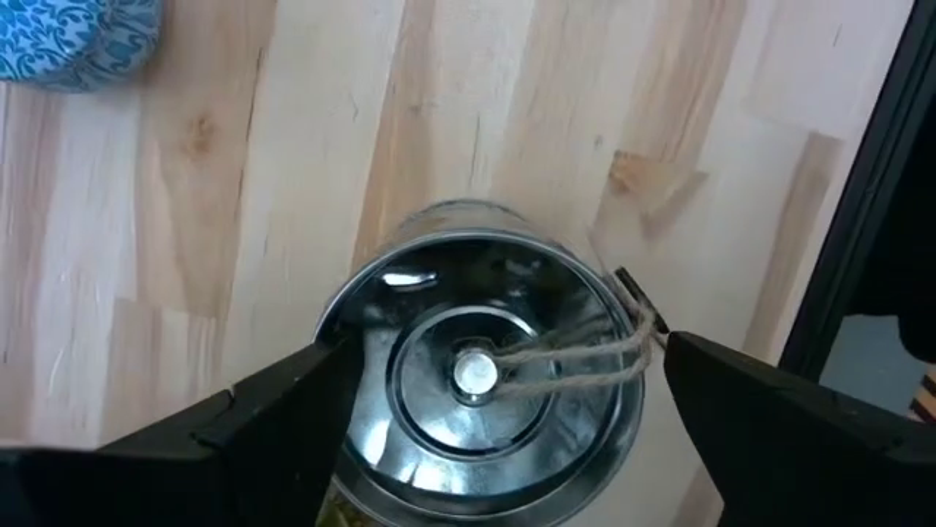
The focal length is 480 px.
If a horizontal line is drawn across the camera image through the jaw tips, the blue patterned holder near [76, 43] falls above it.
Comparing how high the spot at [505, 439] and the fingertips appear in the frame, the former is lower.
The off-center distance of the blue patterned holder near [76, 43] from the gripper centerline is 12.4cm to the left.
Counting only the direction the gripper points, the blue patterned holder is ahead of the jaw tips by 5.2cm.
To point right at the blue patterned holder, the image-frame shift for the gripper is up.
